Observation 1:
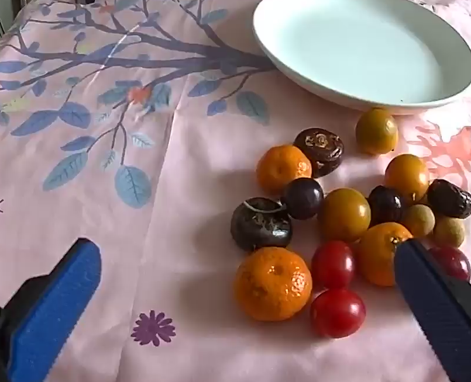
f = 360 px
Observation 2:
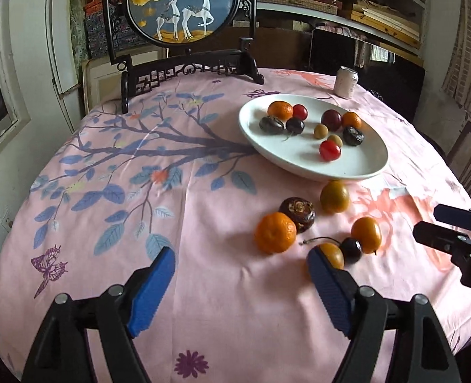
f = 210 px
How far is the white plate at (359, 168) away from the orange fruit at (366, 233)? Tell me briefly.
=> Just about 0.14 meters.
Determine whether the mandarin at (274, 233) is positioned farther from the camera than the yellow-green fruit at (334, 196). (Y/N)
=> N.
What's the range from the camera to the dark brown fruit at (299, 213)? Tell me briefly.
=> Depth: 0.21 meters.
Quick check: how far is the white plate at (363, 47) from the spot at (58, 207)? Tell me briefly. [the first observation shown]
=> Around 0.35 meters.
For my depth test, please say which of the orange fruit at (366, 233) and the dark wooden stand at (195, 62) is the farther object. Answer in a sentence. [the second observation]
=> I'd go with the dark wooden stand.
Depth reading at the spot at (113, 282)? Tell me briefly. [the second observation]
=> Somewhere near 0.16 meters.
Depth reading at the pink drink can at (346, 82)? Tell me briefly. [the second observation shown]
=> Looks like 0.47 meters.
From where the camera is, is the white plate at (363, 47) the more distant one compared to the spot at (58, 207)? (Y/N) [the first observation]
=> Y.
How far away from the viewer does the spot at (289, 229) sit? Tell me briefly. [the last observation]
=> About 0.18 meters.
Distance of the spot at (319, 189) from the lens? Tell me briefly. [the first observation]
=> About 0.23 meters from the camera.
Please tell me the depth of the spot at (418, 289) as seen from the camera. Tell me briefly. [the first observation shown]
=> 0.09 meters or so.
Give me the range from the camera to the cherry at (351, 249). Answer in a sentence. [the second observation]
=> That's 0.17 meters.
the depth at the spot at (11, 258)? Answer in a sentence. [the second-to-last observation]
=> The depth is 0.23 meters.
